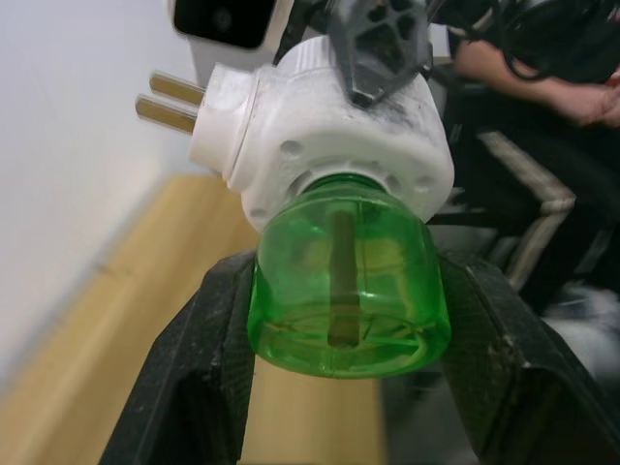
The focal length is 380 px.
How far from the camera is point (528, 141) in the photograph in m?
0.95

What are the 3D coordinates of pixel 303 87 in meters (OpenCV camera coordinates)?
(-0.002, -0.036, 0.097)

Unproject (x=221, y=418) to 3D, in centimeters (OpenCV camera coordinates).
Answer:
(-1.5, 3.1, 6.3)

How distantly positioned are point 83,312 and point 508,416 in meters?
0.38

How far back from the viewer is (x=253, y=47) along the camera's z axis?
159 millimetres

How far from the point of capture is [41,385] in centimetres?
29.4

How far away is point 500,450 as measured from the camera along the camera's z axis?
0.216 feet

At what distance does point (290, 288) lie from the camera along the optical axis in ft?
0.24

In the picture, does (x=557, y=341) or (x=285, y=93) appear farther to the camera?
(x=285, y=93)

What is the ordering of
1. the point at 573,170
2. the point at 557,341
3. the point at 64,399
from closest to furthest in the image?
the point at 557,341, the point at 64,399, the point at 573,170

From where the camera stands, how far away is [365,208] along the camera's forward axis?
8.2 centimetres

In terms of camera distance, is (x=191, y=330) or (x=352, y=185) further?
(x=352, y=185)

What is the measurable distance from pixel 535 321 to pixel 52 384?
0.35 m

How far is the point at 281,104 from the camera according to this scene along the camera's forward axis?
0.10 m

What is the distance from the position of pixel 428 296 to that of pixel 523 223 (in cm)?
96.4

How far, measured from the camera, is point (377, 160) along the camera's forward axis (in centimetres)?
9.5

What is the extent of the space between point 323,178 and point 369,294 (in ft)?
0.12

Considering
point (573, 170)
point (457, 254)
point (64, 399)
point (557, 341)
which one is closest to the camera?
point (557, 341)

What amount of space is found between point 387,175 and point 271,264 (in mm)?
40

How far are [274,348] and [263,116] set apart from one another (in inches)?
2.23

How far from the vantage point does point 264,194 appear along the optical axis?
10.5 centimetres

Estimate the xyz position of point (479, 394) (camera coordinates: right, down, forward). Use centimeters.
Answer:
(3.1, 3.0, 6.9)
